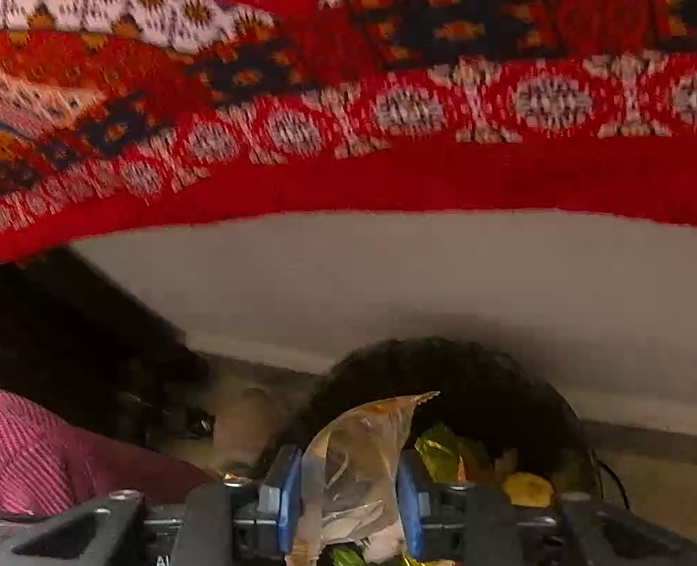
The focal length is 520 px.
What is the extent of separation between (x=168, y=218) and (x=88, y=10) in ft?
0.478

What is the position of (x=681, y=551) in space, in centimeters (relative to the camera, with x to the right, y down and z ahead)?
(4.9, 3.8, 5.8)

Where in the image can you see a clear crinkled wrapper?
(355, 463)

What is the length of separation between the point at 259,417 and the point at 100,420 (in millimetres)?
274

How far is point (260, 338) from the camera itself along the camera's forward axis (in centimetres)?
61.4

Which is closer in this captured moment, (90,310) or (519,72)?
(519,72)

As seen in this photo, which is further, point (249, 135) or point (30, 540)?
point (249, 135)

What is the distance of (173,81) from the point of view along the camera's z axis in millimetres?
208

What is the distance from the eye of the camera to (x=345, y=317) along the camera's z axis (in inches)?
18.47

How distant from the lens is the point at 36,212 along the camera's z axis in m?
0.382

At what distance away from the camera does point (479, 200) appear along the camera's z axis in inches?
8.11

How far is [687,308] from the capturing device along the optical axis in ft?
0.868

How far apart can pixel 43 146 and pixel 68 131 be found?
0.148ft

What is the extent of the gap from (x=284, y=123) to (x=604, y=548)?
0.192m

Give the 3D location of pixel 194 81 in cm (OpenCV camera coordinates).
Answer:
(-6.4, -8.7, 20.5)

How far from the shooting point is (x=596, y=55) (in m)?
0.129

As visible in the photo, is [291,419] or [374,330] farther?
[374,330]

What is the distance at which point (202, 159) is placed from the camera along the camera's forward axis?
0.246m
